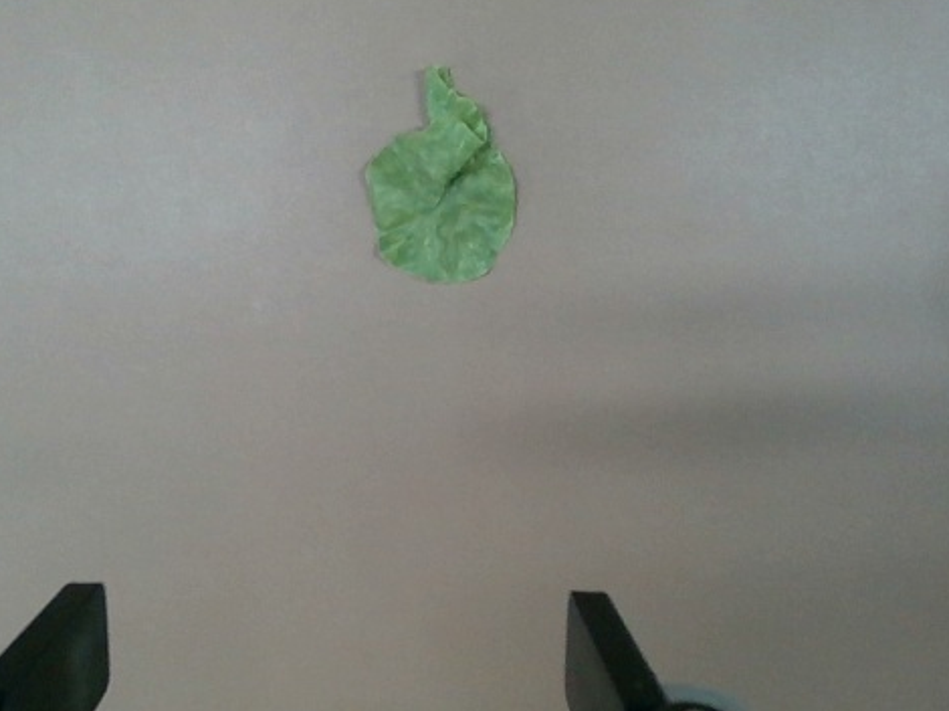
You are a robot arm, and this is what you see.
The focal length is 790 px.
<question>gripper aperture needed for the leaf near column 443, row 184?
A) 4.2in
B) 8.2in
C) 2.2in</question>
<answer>A) 4.2in</answer>
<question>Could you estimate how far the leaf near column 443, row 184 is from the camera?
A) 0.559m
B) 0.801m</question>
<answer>A) 0.559m</answer>
